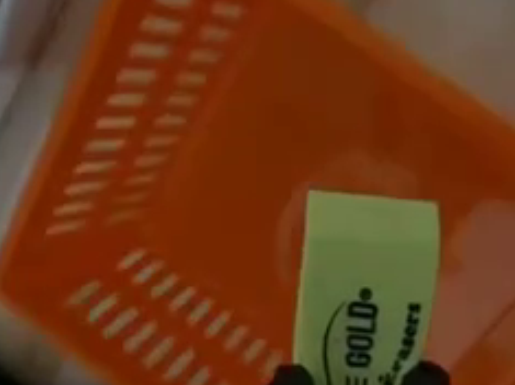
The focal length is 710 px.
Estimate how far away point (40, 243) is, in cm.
18.8
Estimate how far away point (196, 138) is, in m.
0.215
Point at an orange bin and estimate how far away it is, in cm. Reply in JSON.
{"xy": [176, 145], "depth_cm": 21.3}
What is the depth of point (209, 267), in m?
0.229
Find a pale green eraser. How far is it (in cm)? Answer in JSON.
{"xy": [367, 348], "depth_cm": 10.3}
